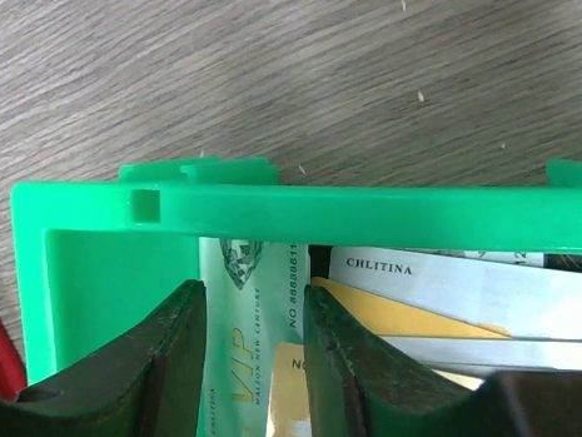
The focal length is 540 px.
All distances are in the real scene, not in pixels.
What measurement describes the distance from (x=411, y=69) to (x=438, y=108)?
0.01 meters

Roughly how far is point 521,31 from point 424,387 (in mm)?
118

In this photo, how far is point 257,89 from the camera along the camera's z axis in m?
0.18

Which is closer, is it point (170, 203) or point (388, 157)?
point (170, 203)

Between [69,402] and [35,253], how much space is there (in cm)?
5.9

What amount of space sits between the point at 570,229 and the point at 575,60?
86mm

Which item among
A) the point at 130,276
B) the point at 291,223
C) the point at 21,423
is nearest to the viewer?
the point at 21,423

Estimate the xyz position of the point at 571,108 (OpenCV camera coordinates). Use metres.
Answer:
(0.078, -0.031, 0.155)

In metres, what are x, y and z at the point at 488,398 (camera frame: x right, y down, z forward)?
(0.013, 0.012, 0.036)

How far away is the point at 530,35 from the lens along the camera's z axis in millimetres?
155

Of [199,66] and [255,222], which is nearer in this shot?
[255,222]

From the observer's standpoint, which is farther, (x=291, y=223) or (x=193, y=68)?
(x=193, y=68)

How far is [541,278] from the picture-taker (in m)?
0.14

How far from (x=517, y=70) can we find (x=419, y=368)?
0.11m

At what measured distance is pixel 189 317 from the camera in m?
0.12

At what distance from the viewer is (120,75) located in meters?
0.19

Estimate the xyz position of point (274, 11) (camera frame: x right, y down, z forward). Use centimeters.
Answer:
(-0.5, -6.6, 17.4)

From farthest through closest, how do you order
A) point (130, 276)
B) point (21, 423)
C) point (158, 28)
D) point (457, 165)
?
point (158, 28)
point (457, 165)
point (130, 276)
point (21, 423)

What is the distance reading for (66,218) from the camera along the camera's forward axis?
114 millimetres

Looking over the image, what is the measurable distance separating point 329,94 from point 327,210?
87mm

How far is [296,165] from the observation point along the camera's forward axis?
179mm

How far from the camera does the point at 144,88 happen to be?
0.625 ft

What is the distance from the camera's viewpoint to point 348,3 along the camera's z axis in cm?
16.8
